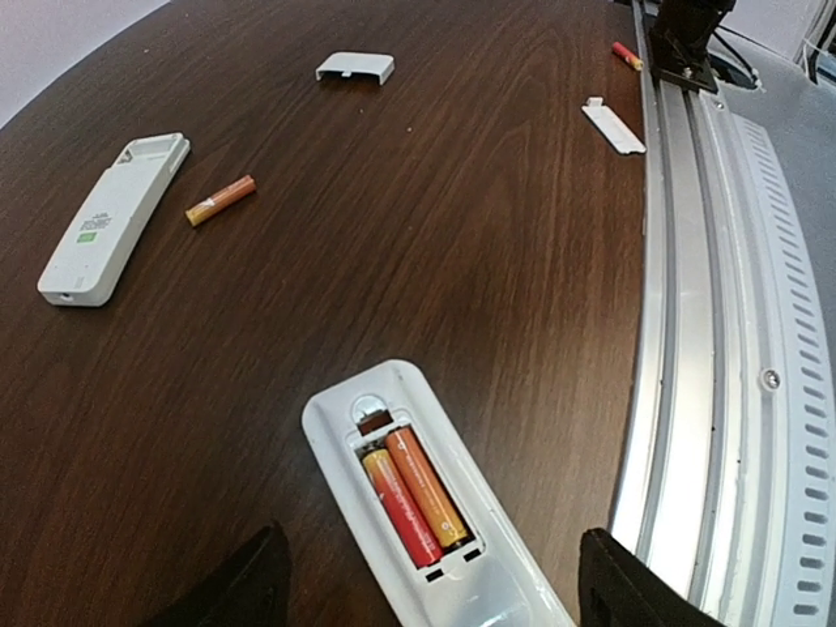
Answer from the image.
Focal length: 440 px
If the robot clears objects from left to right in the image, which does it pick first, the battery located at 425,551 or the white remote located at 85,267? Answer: the white remote
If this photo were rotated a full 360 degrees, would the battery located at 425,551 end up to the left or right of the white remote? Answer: right
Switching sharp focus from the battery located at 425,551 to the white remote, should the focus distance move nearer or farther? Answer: farther
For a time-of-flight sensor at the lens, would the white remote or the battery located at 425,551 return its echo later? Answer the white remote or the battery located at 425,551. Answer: the white remote
